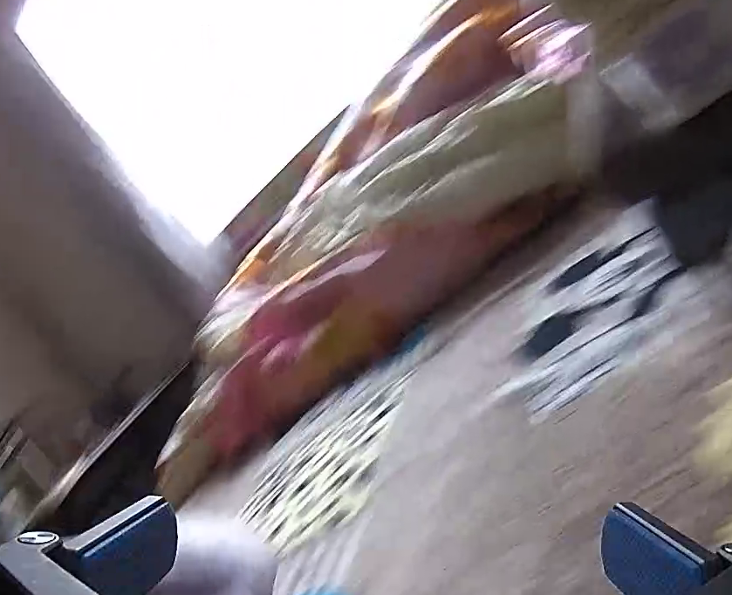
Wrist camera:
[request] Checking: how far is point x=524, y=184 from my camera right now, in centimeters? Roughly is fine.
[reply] Point x=524, y=184 sits about 76cm away.
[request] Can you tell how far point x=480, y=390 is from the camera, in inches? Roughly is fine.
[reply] Depth: 21in.
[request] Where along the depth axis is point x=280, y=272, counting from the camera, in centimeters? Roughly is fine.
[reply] The depth is 123cm.
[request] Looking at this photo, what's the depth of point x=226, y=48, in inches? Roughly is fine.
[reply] It's roughly 76in from the lens.
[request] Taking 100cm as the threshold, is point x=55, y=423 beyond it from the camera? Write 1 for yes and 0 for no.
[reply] 1
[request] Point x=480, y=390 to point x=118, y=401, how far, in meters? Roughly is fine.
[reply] Roughly 2.08m in a straight line.
